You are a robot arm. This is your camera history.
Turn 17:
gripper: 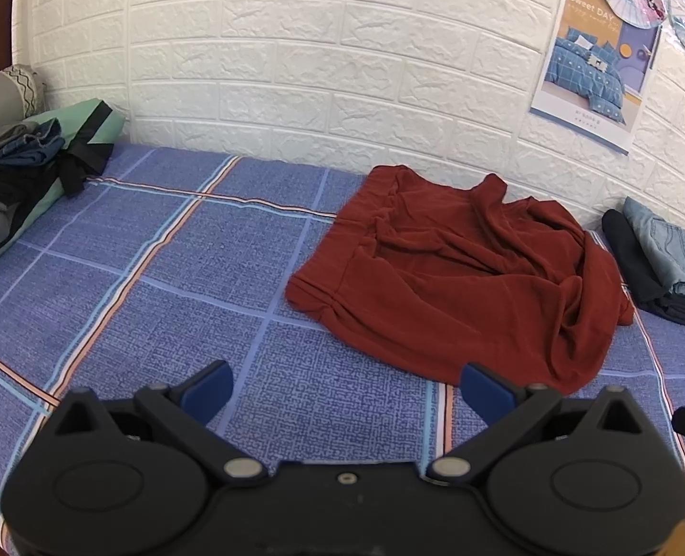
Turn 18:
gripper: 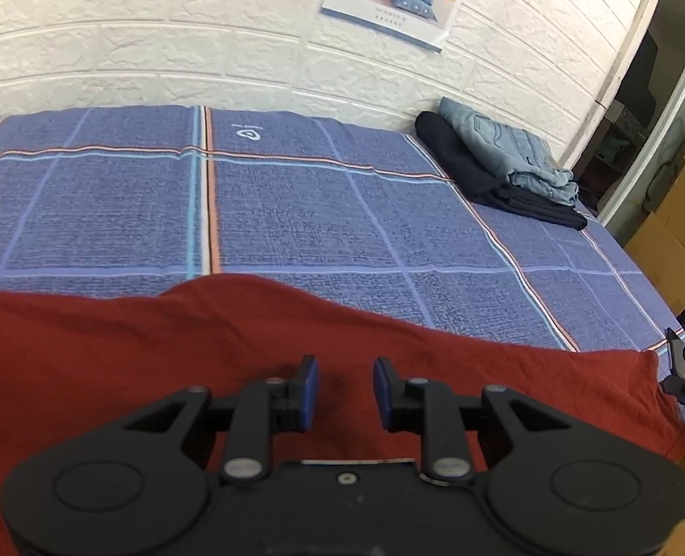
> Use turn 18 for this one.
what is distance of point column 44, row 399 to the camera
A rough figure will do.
11 centimetres.
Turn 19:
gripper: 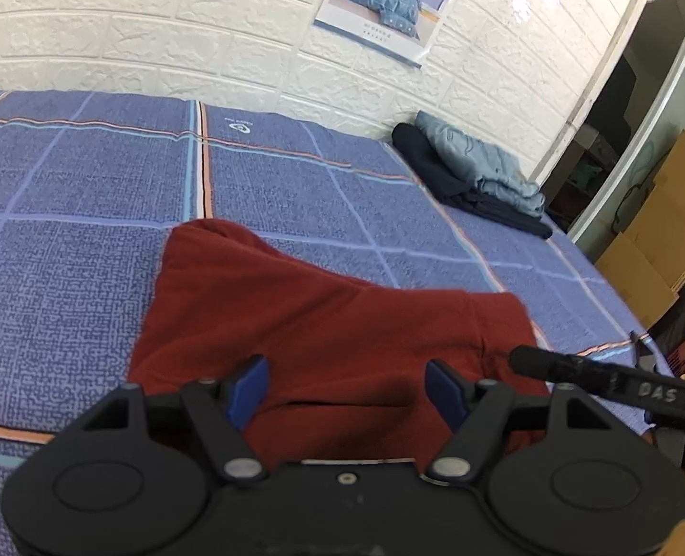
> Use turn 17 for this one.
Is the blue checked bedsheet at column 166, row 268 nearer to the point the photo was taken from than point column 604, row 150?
Yep.
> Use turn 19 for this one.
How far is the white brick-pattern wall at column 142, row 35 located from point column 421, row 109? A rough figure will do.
53 centimetres.
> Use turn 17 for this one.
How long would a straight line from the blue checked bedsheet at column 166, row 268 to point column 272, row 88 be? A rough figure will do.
37 centimetres.
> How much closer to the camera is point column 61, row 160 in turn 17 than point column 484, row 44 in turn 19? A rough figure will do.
16 centimetres.
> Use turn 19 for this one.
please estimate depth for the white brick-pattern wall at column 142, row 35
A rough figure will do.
41 centimetres.
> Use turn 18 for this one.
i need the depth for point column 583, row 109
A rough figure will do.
70 centimetres.
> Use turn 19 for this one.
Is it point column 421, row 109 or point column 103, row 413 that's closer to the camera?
Point column 103, row 413.
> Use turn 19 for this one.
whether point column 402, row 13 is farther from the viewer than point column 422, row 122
Nope.
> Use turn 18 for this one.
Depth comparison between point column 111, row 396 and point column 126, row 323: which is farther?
Point column 126, row 323.
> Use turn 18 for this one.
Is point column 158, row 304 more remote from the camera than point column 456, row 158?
Nope.
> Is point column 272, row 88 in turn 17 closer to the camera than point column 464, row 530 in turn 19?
Nope.
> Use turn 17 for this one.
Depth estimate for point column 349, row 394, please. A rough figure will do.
28 centimetres.
